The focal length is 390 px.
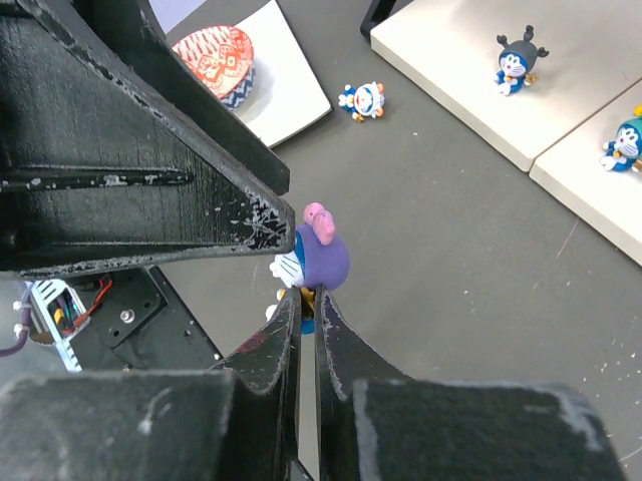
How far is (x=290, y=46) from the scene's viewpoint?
468 mm

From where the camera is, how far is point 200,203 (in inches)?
4.24

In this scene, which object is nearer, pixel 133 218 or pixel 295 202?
pixel 133 218

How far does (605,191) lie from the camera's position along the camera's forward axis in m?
0.30

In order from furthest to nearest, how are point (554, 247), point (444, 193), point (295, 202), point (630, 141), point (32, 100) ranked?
point (295, 202) > point (444, 193) > point (554, 247) > point (630, 141) > point (32, 100)

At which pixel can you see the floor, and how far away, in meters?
(451,251), 0.343 meters

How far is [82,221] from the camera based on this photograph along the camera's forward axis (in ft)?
0.34

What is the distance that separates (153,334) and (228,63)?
0.32 metres

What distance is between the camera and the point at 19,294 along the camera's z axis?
0.44 m

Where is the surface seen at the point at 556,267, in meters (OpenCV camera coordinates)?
(0.191, 0.019, 0.317)

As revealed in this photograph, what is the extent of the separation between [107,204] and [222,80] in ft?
1.35

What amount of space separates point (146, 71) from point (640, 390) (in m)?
0.36

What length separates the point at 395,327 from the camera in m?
0.33

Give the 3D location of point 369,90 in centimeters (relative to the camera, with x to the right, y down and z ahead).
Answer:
(4.9, -15.5, 39.7)

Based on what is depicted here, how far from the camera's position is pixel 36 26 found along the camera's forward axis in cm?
8.6

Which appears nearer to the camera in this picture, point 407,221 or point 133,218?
point 133,218

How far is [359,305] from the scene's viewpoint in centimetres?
34.5

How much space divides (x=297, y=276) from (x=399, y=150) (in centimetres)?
28.5
